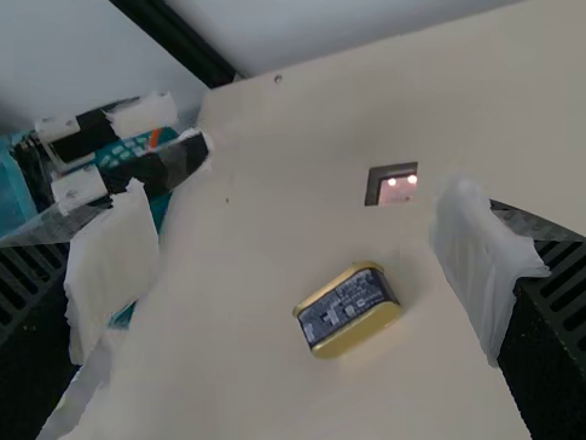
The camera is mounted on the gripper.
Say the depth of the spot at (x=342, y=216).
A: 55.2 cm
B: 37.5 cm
A

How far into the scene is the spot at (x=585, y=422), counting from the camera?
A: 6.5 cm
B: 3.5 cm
A

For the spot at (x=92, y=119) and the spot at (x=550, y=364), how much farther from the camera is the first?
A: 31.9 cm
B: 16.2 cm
A

